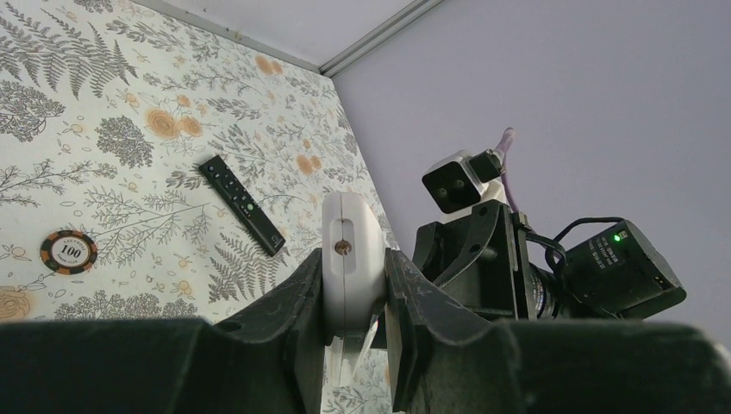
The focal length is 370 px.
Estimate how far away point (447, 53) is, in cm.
80.5
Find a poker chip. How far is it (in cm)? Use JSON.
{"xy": [69, 246], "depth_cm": 31.8}
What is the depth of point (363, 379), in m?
0.581
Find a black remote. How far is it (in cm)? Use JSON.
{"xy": [214, 170], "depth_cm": 47.6}
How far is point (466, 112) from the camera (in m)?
0.800
